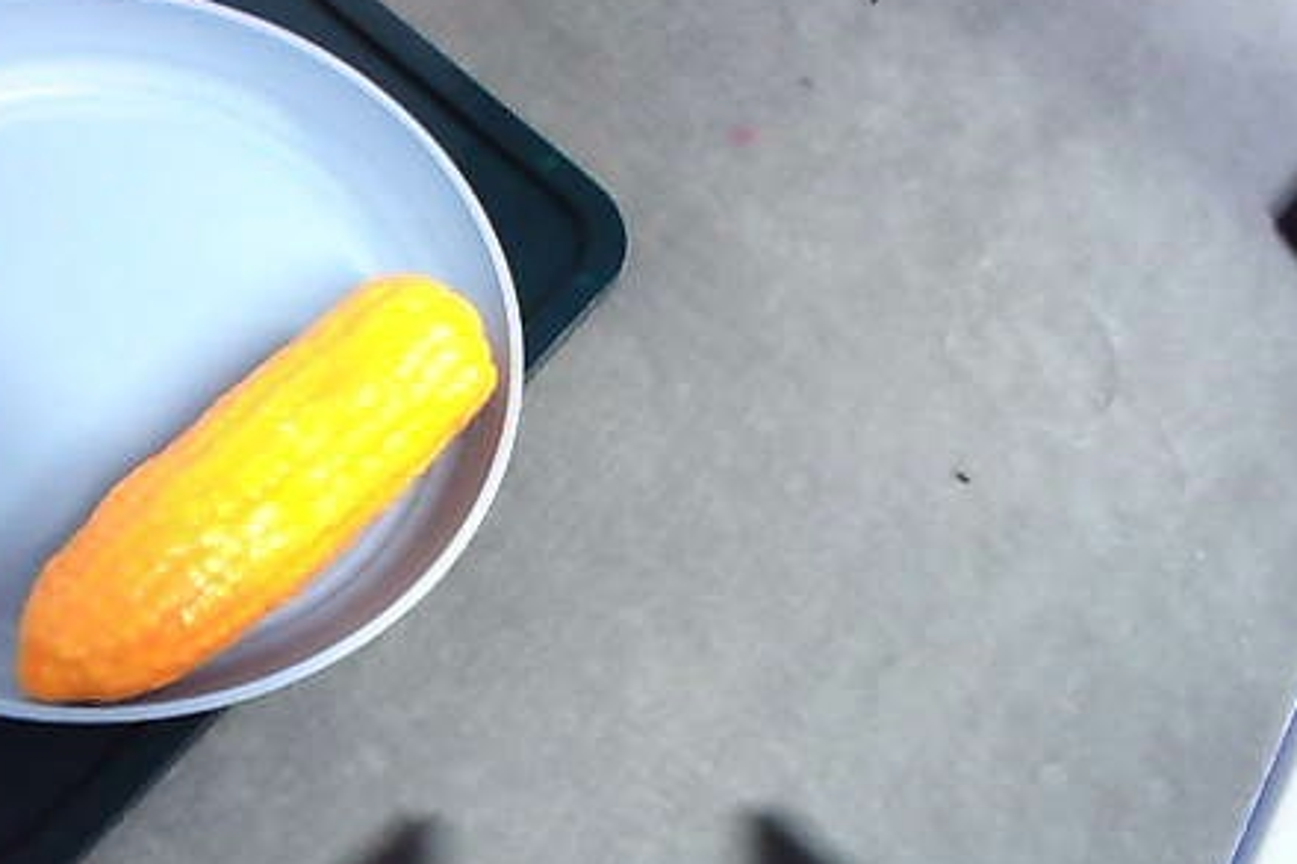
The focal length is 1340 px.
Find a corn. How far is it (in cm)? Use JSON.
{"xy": [263, 488], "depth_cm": 30.3}
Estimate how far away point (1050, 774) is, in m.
0.395
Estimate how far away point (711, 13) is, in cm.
46.8
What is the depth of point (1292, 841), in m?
0.406
